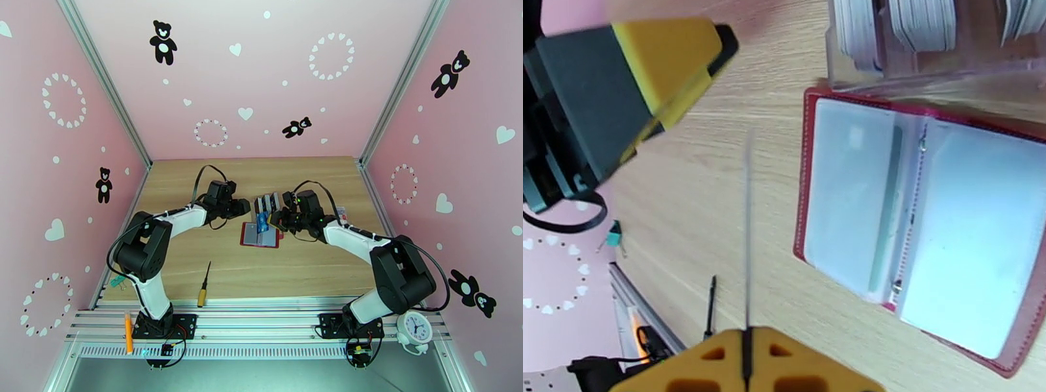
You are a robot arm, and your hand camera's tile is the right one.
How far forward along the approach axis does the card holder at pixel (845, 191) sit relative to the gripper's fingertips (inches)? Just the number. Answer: 4.3
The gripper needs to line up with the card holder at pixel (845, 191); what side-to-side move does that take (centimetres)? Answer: right 4.9
